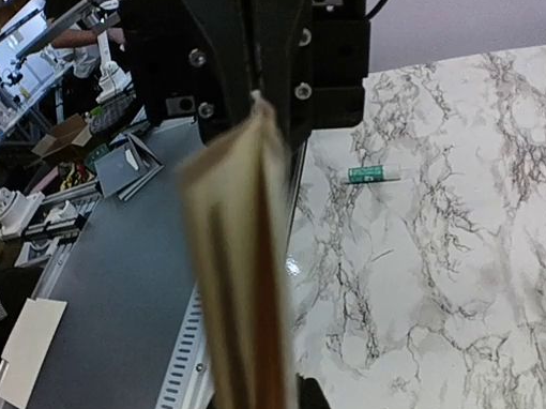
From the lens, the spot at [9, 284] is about 80.4 cm away.
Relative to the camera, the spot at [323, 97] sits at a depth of 15.6 cm.
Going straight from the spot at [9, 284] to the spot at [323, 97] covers 101.1 cm.
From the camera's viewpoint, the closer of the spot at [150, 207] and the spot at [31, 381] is the spot at [31, 381].
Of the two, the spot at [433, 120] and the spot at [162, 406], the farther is the spot at [433, 120].
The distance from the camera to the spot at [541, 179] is 37.3 cm.
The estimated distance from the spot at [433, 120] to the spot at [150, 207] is 51.7 cm.
